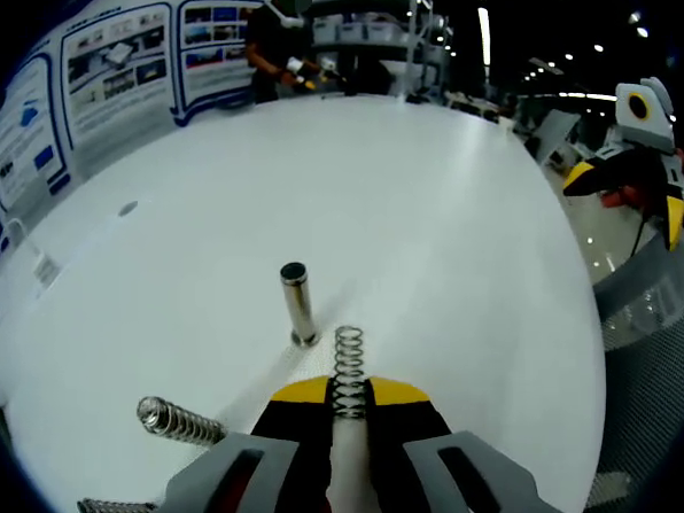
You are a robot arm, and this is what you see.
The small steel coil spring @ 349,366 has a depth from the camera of 12.4 cm.
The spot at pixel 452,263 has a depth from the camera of 18.8 cm.
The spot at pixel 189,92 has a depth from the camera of 138.6 cm.
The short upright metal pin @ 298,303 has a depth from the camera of 10.8 cm.
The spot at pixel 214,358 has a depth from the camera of 12.2 cm.
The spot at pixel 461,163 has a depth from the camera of 37.8 cm.
